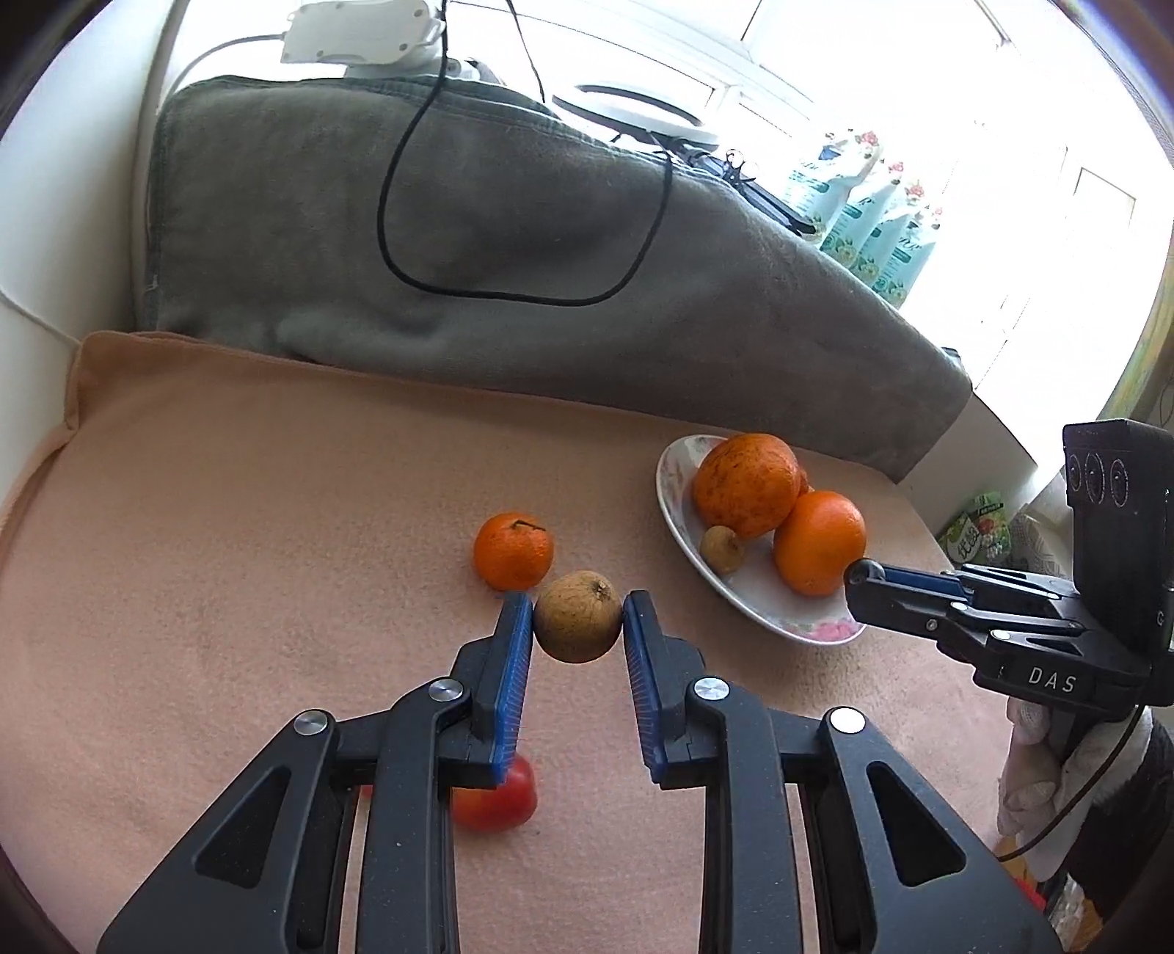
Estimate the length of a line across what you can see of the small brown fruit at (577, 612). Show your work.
True span ≈ 2.5 cm
Endpoints: (577, 572), (577, 663)
Span in pixels = 663 - 572 = 91 px
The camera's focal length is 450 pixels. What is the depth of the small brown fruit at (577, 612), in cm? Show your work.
Distance = focal length × true span / span in pixels = 450 × 2.5 / 91 = 12.4 cm
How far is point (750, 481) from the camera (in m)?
0.25
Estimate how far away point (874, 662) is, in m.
0.25
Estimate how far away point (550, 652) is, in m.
0.12
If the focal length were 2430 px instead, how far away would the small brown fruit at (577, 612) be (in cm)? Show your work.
Distance = focal length × true span / span in pixels = 2430 × 2.5 / 91 = 66.8 cm
